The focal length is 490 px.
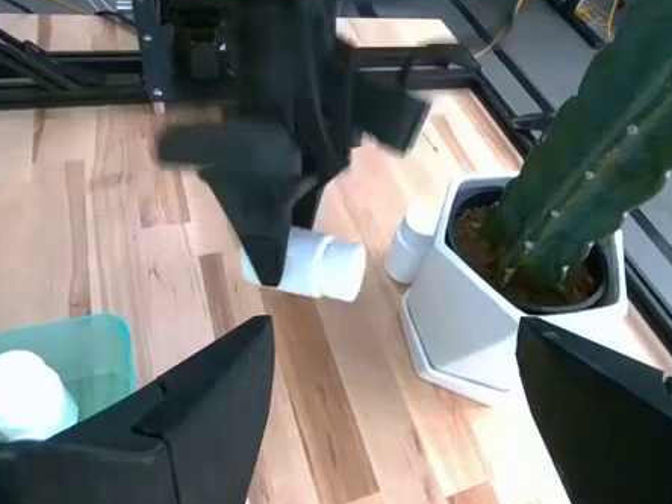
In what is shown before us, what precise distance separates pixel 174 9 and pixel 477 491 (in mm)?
500

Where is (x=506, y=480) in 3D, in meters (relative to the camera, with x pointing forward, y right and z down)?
(0.362, 0.128, 0.172)

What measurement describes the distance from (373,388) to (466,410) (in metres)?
0.078

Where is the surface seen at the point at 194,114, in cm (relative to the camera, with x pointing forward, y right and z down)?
(55.4, -15.8, -15.4)

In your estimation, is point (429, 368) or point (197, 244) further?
point (197, 244)

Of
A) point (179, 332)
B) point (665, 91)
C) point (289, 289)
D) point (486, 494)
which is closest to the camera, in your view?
point (665, 91)

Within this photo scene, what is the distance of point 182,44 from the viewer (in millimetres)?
540

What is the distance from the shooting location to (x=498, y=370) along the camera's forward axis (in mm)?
350

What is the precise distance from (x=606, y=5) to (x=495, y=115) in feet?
10.437

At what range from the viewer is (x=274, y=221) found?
27.9 cm

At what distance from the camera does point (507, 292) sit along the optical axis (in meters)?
0.313

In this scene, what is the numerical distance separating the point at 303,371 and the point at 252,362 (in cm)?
31.2

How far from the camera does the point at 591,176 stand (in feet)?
0.820

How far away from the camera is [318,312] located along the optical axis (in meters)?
0.426

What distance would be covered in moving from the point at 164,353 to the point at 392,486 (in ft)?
0.648

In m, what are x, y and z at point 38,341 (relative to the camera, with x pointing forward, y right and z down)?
(0.312, -0.186, 0.056)

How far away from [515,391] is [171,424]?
399 mm

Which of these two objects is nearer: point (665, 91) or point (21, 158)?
point (665, 91)

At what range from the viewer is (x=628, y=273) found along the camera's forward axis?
0.492 m

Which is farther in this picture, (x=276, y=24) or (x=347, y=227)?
(x=347, y=227)

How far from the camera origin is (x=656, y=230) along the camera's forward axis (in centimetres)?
185.9

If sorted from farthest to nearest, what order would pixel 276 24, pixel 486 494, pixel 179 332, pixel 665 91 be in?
pixel 179 332 > pixel 486 494 > pixel 276 24 > pixel 665 91

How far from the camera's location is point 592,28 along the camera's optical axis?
292.2 centimetres
